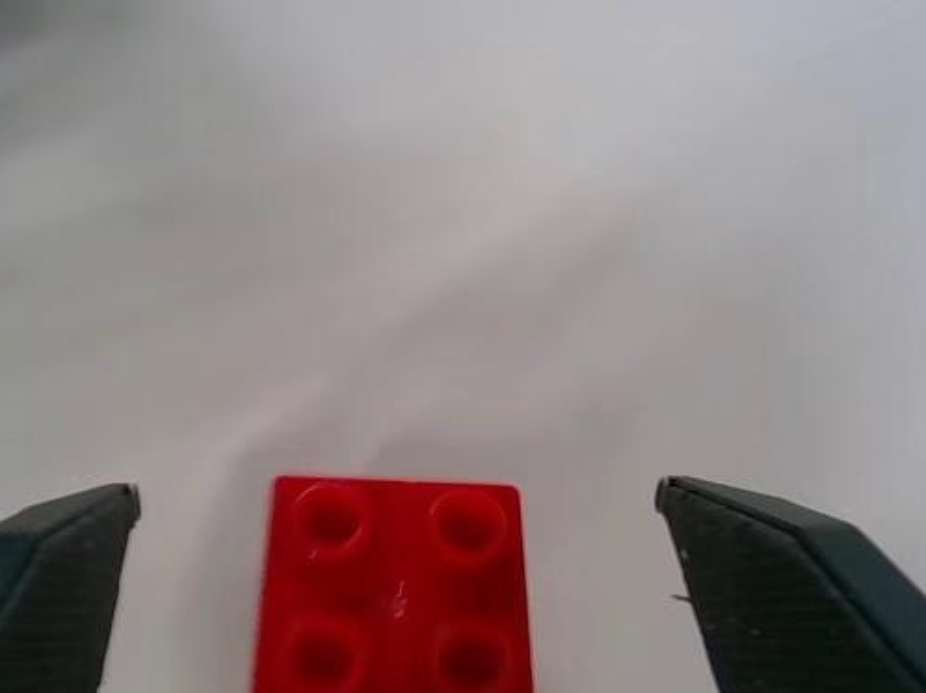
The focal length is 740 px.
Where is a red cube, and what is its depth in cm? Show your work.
Position in the image: (393, 602)
Opposite edges: (260, 610), (526, 614)
Size in pixels = sqrt((526 - 260)**2 + (614 - 610)**2) = 266 px
True size ~ 3.6 cm
Depth = focal length * true size / size in pixels = 740 * 3.6 / 266 = 10.0 cm
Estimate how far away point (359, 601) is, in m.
0.101
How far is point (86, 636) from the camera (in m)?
0.082
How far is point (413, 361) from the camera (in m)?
0.163
